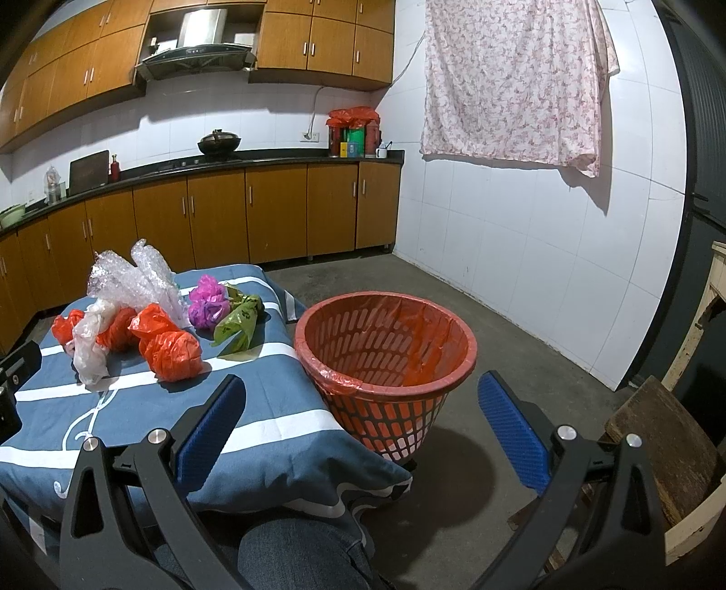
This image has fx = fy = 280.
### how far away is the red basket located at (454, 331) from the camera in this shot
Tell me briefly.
The camera is 0.46 metres from the red basket located at (454, 331).

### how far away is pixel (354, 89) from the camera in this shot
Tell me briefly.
The camera is 2.02 metres from pixel (354, 89).

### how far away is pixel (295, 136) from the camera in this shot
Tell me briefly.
The camera is 2.01 metres from pixel (295, 136).

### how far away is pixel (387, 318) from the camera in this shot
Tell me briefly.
The camera is 0.55 metres from pixel (387, 318).

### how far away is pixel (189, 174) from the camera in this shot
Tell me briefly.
The camera is 1.33 metres from pixel (189, 174).

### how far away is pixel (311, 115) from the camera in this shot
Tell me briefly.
The camera is 1.99 metres from pixel (311, 115).

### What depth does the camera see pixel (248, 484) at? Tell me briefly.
0.20 metres or so.

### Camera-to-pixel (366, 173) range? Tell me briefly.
1.89 metres.

